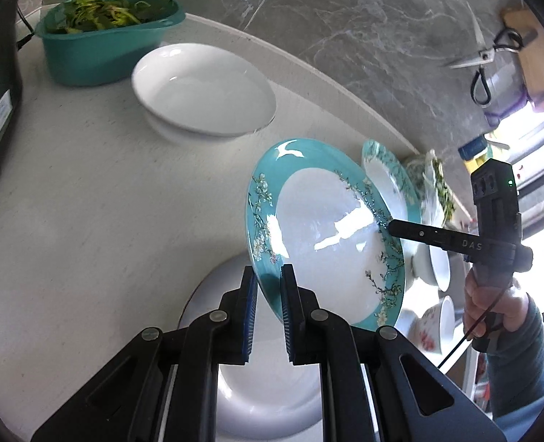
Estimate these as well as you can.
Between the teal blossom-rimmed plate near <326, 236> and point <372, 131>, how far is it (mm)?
448 millimetres.

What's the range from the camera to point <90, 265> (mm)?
144 millimetres.

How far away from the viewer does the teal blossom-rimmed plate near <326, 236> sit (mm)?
175 millimetres.

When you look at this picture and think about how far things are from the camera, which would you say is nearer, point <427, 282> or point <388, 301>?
Point <388, 301>.

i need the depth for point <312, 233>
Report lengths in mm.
169 millimetres.

